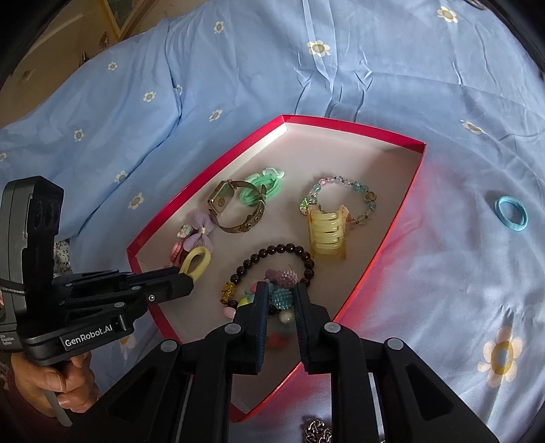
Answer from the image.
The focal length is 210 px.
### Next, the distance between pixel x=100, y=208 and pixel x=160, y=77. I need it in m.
approximately 0.518m

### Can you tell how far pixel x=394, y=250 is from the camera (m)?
approximately 0.137m

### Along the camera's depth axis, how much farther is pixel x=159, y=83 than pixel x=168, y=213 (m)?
approximately 0.314m

